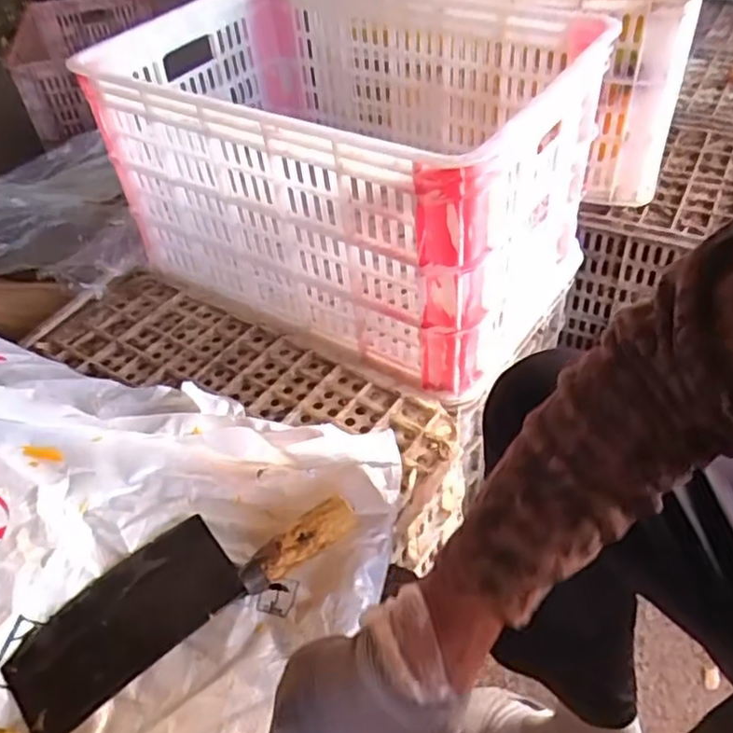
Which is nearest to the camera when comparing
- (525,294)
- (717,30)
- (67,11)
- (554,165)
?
(554,165)

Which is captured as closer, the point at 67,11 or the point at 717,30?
the point at 717,30

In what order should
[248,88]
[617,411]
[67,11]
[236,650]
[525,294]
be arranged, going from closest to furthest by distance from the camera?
[617,411] → [236,650] → [525,294] → [248,88] → [67,11]

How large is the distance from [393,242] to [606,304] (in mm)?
518

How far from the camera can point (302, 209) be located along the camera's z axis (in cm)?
68.6

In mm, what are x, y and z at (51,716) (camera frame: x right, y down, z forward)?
(-219, 243, 482)

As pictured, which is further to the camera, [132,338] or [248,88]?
[248,88]

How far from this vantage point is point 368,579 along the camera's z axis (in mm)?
527

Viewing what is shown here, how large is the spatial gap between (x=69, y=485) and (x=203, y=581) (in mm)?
154

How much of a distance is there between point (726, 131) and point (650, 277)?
330mm

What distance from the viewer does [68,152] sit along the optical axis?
3.484 ft

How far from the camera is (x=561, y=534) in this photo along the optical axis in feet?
1.113

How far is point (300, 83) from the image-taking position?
0.995m

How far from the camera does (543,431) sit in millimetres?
364

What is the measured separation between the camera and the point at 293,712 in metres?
0.334

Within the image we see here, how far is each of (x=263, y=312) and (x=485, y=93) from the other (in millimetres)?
404

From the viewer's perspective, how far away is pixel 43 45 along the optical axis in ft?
5.615

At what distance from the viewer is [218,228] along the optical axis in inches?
31.31

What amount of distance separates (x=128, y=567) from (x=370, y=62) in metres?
0.719

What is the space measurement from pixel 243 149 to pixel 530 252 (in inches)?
13.39

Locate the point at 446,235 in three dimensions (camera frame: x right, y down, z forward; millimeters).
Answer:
(71, -117, 602)

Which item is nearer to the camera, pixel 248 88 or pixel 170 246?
pixel 170 246

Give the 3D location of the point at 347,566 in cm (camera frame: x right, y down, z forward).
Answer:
(-1.5, 15.5, 53.2)
